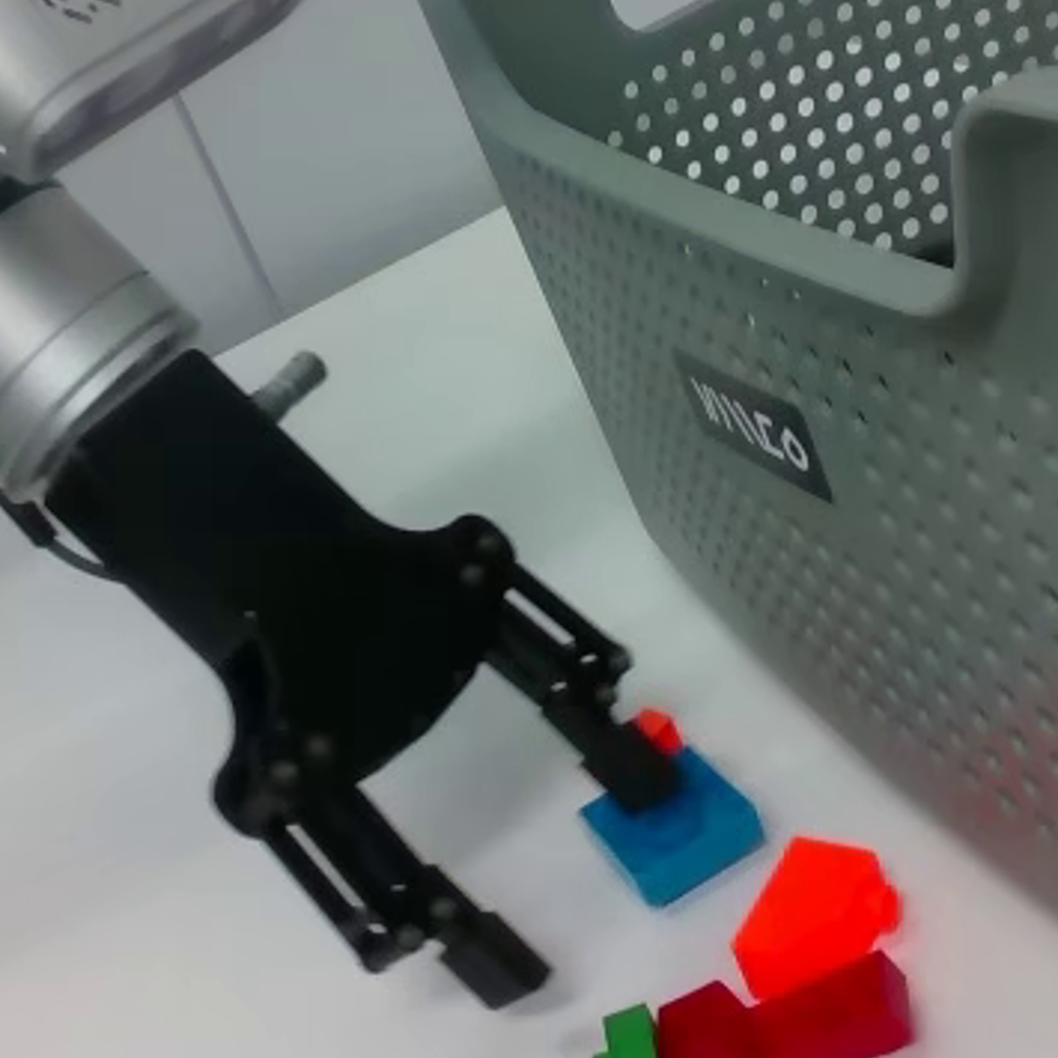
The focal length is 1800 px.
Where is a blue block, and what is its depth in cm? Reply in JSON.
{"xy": [672, 844], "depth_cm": 38.6}
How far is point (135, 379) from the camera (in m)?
0.372
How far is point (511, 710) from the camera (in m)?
0.465
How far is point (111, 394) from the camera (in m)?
0.368
